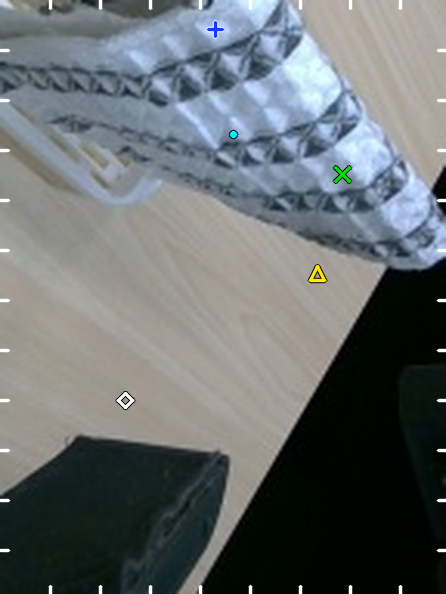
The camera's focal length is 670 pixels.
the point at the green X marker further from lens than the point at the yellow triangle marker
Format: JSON {"answer": false}
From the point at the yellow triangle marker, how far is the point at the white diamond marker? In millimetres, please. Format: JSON {"answer_mm": 183}
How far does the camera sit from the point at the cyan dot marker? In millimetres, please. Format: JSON {"answer_mm": 178}
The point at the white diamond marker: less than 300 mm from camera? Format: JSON {"answer": false}
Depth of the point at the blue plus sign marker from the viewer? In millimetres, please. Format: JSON {"answer_mm": 144}
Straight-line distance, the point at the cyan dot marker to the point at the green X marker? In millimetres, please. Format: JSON {"answer_mm": 36}
